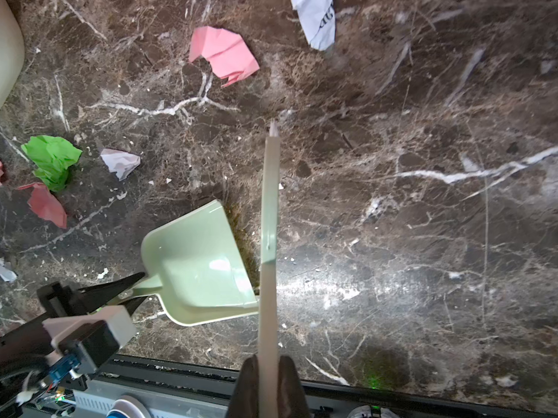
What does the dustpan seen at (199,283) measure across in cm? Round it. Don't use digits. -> fifteen centimetres
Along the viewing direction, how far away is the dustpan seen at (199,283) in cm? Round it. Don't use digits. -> thirty-three centimetres
